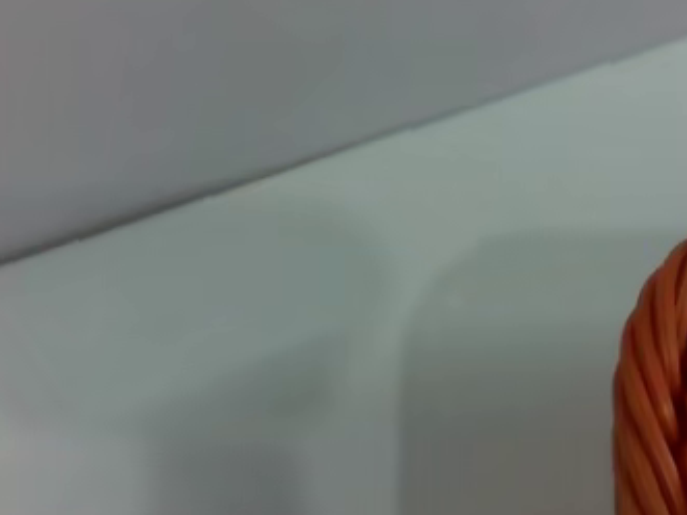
how far away is the spot at pixel [430, 445] from the camera in this shot
11.1 in
Tell me the distance from the camera to the spot at pixel [250, 453].
11.0 in
Tell me how far into the scene the spot at pixel [96, 206] sits, measured from the camera.
11.4 in
distance the spot at pixel [96, 206] and the spot at pixel [422, 256]
3.0 in
Depth estimate for the spot at pixel [306, 443], please.
11.0 in
For my depth test, please say which of the spot at pixel [77, 73] and the spot at pixel [422, 256] is the farther object.
The spot at pixel [422, 256]
what depth is the spot at pixel [32, 316] at
11.4 in
